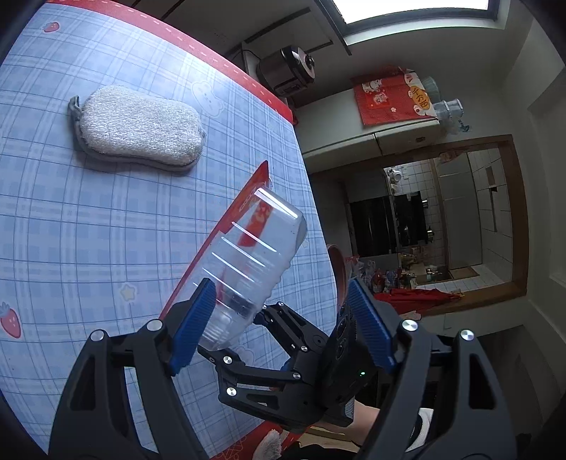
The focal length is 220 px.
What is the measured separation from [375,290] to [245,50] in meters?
2.934

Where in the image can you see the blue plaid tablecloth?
(71, 248)

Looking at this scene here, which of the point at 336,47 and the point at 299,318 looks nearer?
the point at 299,318

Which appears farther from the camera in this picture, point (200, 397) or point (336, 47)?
point (336, 47)

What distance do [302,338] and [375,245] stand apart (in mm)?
3382

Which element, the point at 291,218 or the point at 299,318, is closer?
the point at 291,218

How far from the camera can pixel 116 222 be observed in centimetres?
15.8

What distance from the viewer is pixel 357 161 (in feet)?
6.104

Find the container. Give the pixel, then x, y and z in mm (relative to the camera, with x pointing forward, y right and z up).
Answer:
(255, 255), at (132, -17, -17)

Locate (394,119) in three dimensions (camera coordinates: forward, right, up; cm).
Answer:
(123.6, 77.0, 74.6)

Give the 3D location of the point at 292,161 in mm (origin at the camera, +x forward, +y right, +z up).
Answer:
(461, 20, 142)

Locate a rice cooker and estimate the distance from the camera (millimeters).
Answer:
(287, 71), 885 millimeters

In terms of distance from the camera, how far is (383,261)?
3.135m

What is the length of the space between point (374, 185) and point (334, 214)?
916 millimetres

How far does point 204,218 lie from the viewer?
9.90 inches

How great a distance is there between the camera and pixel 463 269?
2572 millimetres

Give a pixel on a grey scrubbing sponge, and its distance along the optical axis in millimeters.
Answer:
[138,131], 163 millimeters

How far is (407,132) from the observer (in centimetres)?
122.8

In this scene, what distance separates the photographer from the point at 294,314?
0.225 m

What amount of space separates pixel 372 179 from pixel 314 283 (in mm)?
3167

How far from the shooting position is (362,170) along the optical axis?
2076 mm
